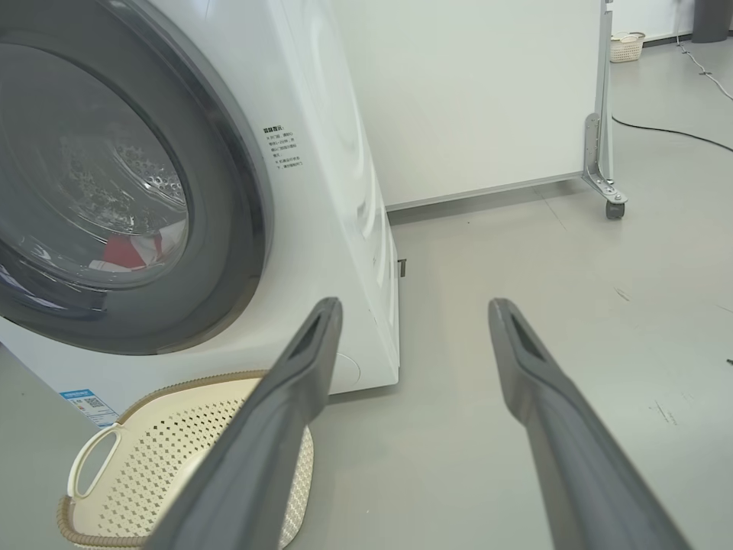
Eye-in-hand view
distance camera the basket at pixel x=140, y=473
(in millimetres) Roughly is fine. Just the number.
578
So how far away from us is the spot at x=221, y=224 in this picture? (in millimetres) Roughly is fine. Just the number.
449
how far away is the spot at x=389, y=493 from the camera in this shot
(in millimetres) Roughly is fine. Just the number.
531
